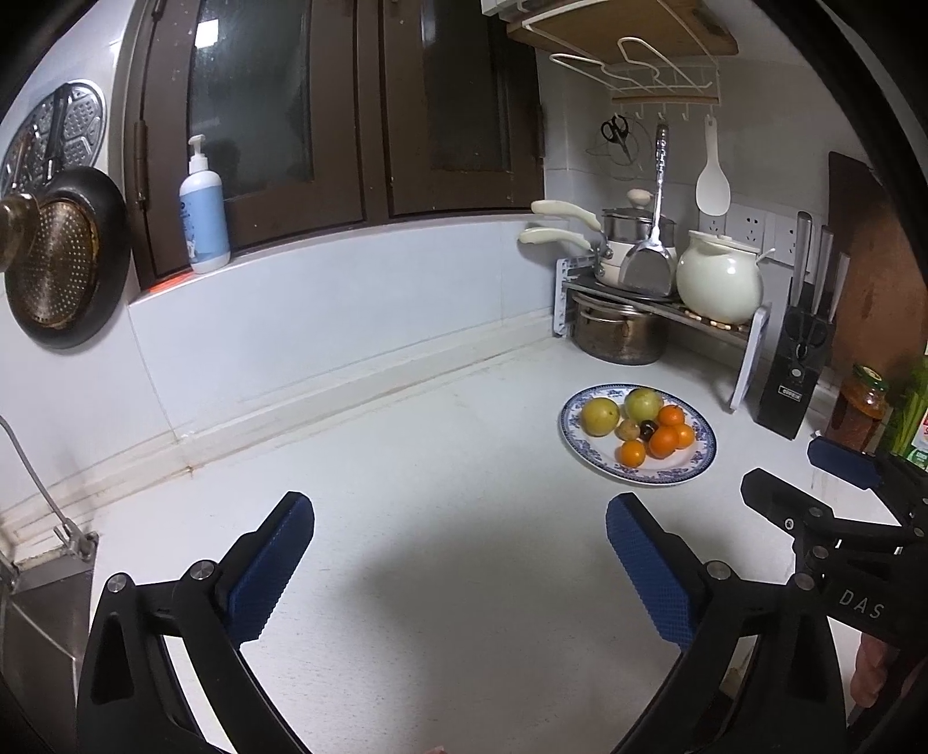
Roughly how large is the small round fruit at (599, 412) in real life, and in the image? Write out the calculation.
Actual span ≈ 4.8 cm
Edges: (599, 397), (599, 436)
Span in pixels = 436 - 397 = 39 px
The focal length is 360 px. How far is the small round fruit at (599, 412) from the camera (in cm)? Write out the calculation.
Distance = focal length * actual span / span in pixels = 360 * 4.8 / 39 = 44.3 cm
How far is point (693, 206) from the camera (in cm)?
52.5
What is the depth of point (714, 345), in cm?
59.7
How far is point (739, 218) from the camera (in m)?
0.45
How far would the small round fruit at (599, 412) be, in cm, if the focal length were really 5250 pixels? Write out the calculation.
Distance = focal length * actual span / span in pixels = 5250 * 4.8 / 39 = 646.2 cm
